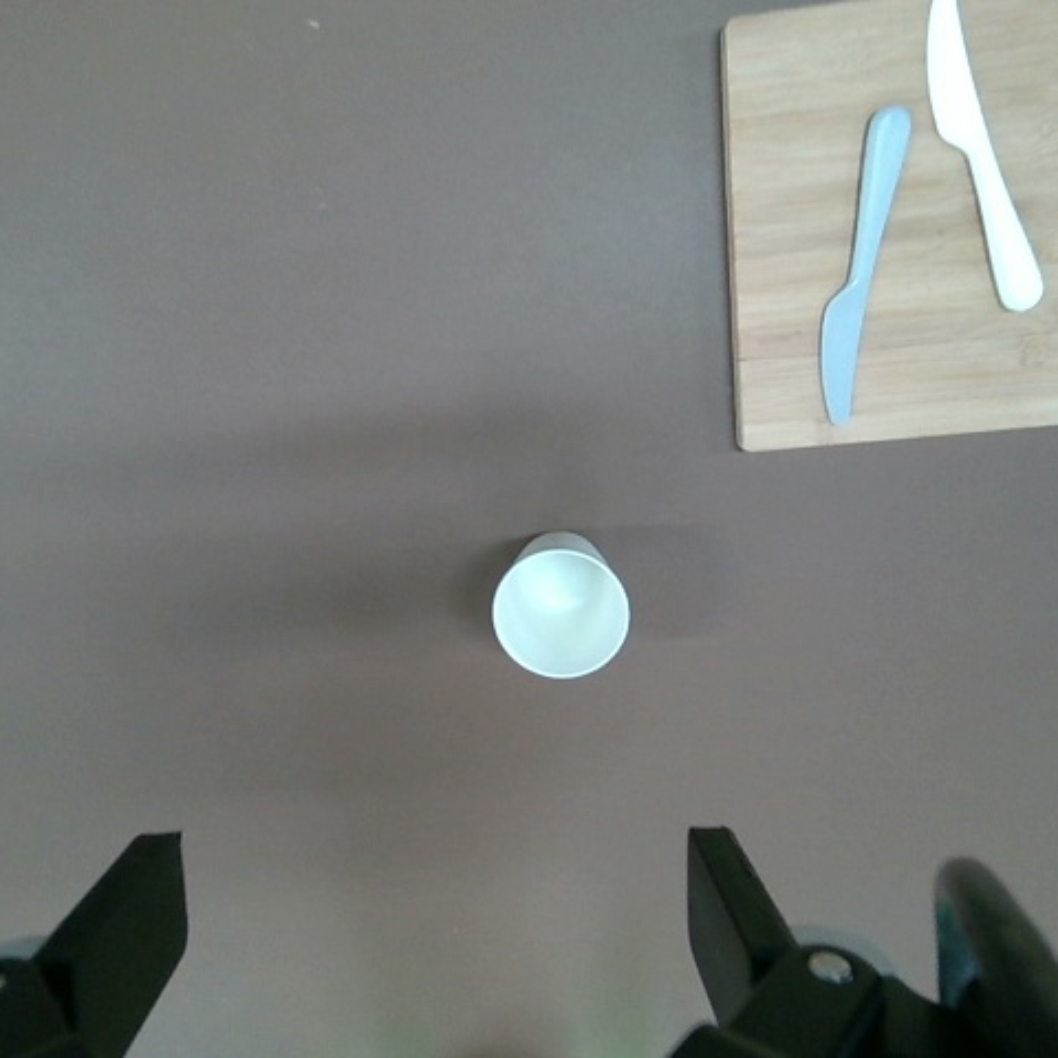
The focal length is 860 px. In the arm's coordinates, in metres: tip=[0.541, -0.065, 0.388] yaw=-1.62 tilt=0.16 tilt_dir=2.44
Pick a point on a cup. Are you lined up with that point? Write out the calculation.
Cup: at (558, 605)
Going straight down, the gripper lands at: (529, 476)
Error right in the picture: about 0.020 m
Error up in the picture: about -0.077 m
Picture right, in the arm's axes = (cos(yaw), sin(yaw)) = (cos(-1.62), sin(-1.62)) = (-0.049, -0.999)
Picture up, in the arm's axes = (-sin(yaw), cos(yaw)) = (0.999, -0.049)
Move = error right * picture right + error up * picture up = 0.020 * (-0.049, -0.999) + (-0.077) * (0.999, -0.049) = (-0.078, -0.016) m
Goal = tip + move = (0.541, -0.065) + (-0.078, -0.016) = (0.463, -0.081) m
Length of the move = sqrt((-0.078)^2 + (-0.016)^2) = 0.080 m
Lined up (within 0.02 m)? 0.080 >= 0.02, so no
